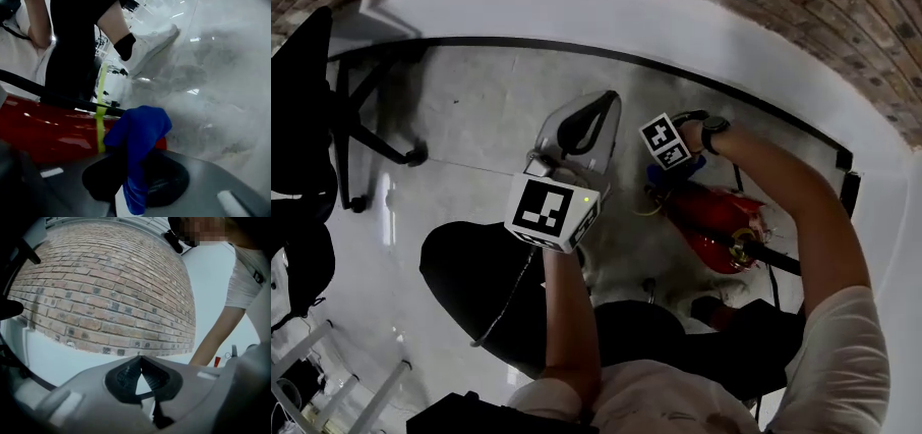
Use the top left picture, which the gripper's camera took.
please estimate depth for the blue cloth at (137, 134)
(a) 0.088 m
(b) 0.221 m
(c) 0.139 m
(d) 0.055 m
(a) 0.088 m
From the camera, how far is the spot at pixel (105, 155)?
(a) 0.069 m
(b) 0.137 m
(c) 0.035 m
(a) 0.069 m
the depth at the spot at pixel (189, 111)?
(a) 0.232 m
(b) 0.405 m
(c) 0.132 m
(c) 0.132 m
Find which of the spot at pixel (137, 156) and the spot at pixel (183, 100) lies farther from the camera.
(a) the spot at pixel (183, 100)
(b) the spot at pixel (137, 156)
(a) the spot at pixel (183, 100)
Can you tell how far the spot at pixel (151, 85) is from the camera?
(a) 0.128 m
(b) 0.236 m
(b) 0.236 m
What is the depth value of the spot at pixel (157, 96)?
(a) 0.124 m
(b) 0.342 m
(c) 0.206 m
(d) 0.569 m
(c) 0.206 m
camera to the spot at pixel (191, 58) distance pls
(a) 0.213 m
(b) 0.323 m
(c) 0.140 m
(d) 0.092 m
(c) 0.140 m
